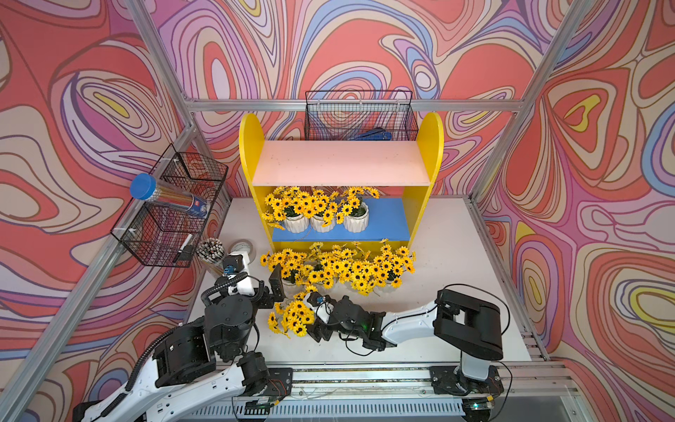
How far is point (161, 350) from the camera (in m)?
0.436
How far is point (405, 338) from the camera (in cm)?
57.7
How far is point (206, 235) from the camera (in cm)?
107.5
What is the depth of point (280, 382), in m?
0.737
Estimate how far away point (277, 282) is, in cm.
54.5
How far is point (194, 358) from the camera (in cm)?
41.7
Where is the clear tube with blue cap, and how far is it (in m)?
(199, 206), 0.767 m
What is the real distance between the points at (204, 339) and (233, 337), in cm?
7.2
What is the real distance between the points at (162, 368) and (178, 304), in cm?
52.3
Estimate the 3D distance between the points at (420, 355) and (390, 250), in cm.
33.1
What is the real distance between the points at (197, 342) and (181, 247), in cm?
38.5
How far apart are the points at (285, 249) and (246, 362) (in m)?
0.333
